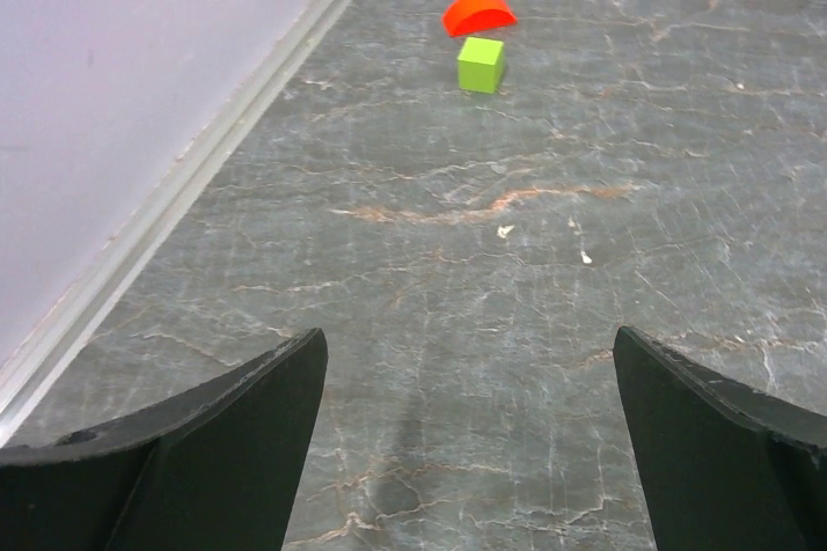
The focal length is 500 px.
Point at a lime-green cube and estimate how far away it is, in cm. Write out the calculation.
Location: (481, 57)
Edge pixels: (476, 90), (484, 40)
Size in the image = √((484 − 476)² + (90 − 40)²) = 51 px
True size ≈ 3.2 cm
Distance = focal length × true size / size in the image = 500 × 3.2 / 51 = 31.4 cm
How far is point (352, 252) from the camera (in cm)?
27.7
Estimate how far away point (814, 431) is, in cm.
7.5
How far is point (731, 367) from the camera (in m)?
0.24
